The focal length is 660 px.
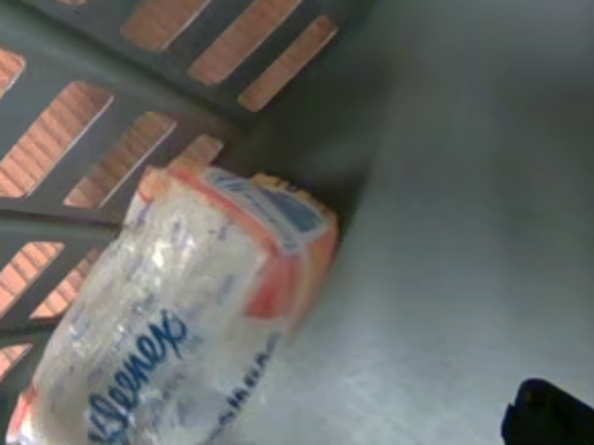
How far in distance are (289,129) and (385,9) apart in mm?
36

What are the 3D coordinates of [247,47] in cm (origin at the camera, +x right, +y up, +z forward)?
(-1.0, 3.4, 12.7)

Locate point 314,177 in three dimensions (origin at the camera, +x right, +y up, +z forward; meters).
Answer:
(0.004, 0.012, 0.170)

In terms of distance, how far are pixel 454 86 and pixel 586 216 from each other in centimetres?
4.2

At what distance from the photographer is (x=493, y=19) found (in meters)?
0.16

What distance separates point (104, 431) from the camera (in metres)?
0.10

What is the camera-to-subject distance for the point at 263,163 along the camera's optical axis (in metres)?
0.17

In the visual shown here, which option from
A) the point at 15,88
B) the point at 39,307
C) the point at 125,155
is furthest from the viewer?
the point at 39,307

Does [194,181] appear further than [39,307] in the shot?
No

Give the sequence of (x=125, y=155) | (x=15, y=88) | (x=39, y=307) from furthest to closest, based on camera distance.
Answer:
(x=39, y=307), (x=125, y=155), (x=15, y=88)

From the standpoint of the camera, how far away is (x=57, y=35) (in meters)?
0.09

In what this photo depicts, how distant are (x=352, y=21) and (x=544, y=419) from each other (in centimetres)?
9.7

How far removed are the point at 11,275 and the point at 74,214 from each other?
0.02m

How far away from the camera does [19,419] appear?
105 mm

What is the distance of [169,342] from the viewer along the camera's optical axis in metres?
0.10

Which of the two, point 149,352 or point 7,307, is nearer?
point 149,352

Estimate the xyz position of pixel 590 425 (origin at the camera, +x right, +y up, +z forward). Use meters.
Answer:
(0.034, -0.024, 0.083)

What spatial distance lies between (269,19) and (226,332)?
6.1cm

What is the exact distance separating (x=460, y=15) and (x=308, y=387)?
99 mm

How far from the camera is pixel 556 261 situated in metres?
0.16

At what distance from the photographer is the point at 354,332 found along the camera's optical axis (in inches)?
6.63

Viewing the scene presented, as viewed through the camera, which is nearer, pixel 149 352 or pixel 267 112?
pixel 149 352

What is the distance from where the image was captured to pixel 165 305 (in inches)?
3.93
